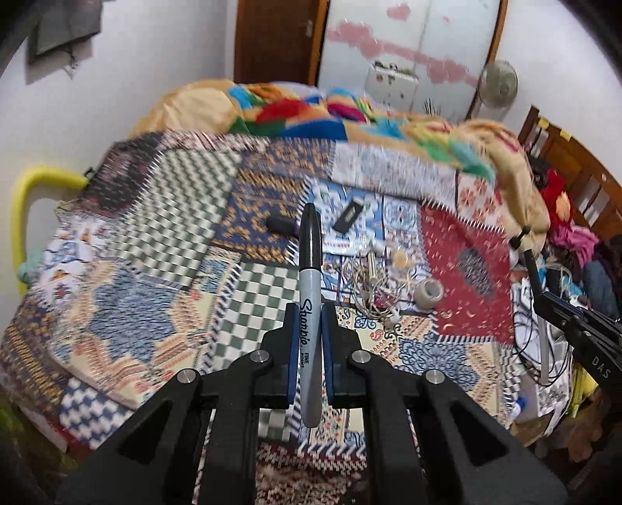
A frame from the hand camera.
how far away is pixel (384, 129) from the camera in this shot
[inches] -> About 20.0 in.
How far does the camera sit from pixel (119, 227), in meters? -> About 0.310 m.
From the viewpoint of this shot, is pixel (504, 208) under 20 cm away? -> No.
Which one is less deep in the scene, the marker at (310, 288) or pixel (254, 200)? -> The marker at (310, 288).
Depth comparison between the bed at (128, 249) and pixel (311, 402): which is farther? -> The bed at (128, 249).
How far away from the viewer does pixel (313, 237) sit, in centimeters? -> About 14.4 cm.
